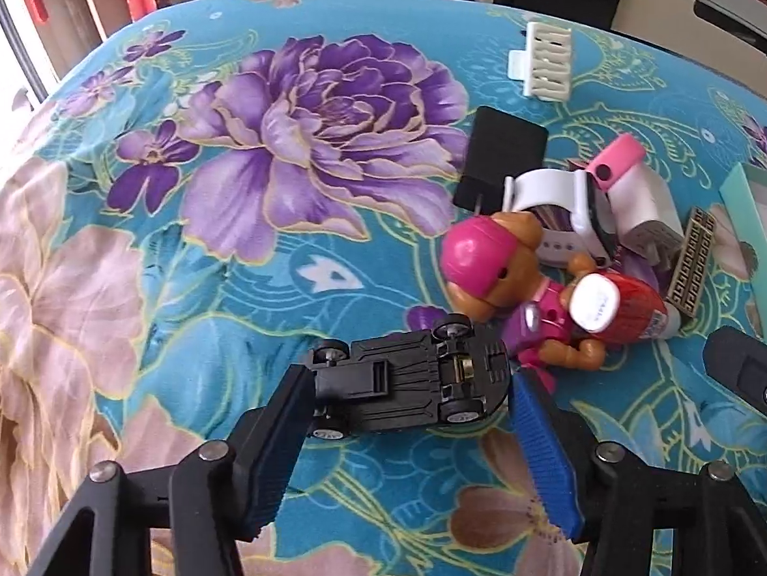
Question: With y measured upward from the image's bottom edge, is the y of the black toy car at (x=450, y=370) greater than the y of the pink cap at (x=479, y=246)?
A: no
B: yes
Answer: A

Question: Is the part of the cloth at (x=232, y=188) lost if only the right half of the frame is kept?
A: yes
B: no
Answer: A

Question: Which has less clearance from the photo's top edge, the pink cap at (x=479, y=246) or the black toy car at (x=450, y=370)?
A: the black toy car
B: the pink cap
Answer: B

